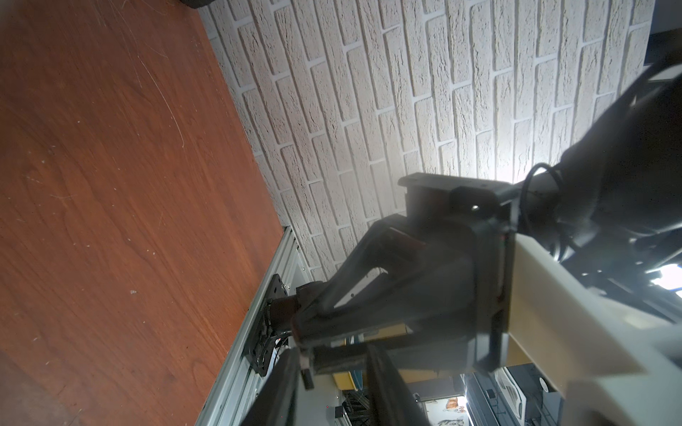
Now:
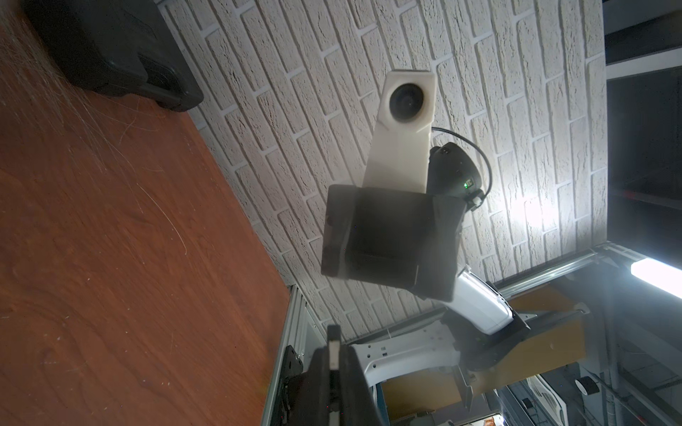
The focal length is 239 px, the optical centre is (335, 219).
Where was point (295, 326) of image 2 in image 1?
[285, 261]
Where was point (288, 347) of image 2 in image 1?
[275, 275]
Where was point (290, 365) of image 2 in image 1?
[275, 290]
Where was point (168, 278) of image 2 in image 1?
[163, 160]
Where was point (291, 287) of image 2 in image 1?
[285, 227]
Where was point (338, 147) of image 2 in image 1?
[352, 84]
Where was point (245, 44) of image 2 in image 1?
out of view
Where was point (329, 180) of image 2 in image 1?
[338, 120]
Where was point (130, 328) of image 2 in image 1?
[119, 187]
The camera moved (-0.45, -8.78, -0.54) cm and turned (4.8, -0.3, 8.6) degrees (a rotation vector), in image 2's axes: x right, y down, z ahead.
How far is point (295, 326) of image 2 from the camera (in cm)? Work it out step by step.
Same point in image 1: (285, 261)
Lens distortion: small, but non-square pixels can throw off triangulation
Estimated depth ≈ 62.3 cm
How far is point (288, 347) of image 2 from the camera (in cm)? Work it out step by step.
Same point in image 1: (275, 275)
Lens distortion: small, but non-square pixels can throw off triangulation
Estimated depth ≈ 54.0 cm
